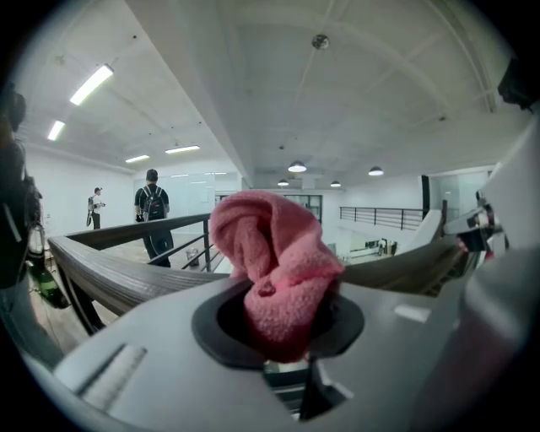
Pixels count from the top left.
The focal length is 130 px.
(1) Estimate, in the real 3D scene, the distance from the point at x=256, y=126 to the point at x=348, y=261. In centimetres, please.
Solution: 924.9 centimetres
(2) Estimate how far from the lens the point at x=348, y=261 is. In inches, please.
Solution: 291.6 inches
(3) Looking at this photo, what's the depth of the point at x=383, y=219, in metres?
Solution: 4.500 metres
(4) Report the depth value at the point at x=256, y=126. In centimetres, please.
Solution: 350.4 centimetres
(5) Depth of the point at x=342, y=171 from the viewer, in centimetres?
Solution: 704.8 centimetres
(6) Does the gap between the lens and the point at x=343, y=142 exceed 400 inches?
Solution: no
